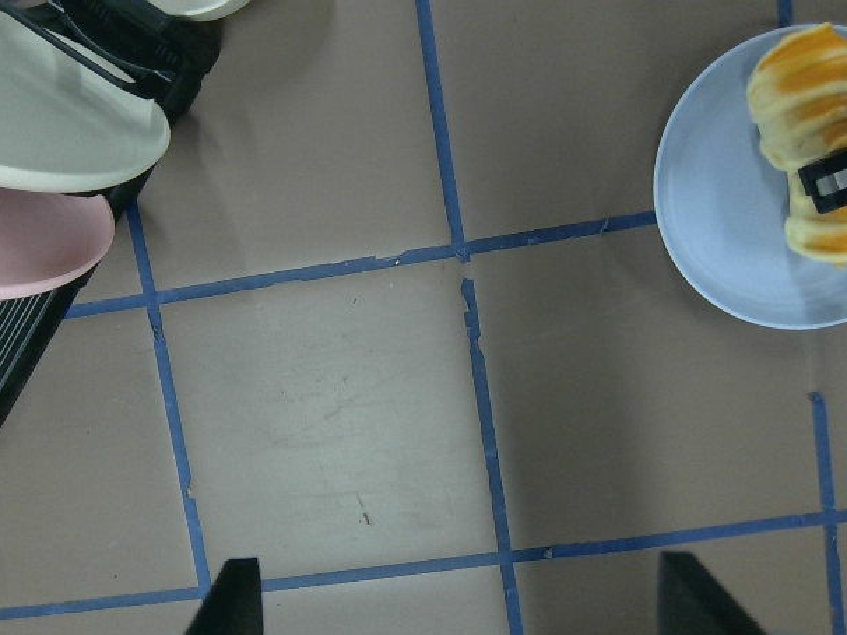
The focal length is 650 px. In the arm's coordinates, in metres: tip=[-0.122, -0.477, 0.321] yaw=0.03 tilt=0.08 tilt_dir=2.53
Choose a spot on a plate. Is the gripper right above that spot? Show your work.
Plate: at (721, 196)
Going straight down, the gripper lands at: (452, 386)
Offset right in the picture ≈ 0.190 m
Offset up in the picture ≈ 0.133 m
Picture right, in the arm's axes = (cos(yaw), sin(yaw)) = (cos(0.03), sin(0.03)) = (1.000, 0.030)
Picture up, in the arm's axes = (-sin(yaw), cos(yaw)) = (-0.030, 1.000)
Move = offset right * picture right + offset up * picture up = 0.190 * (1.000, 0.030) + 0.133 * (-0.030, 1.000) = (0.186, 0.139) m
Target = tip + move = (-0.122, -0.477) + (0.186, 0.139) = (0.064, -0.338) m
Length of the move = sqrt(0.186^2 + 0.139^2) = 0.232 m
Lined up (within 0.02 m)? 0.232 >= 0.02, so no
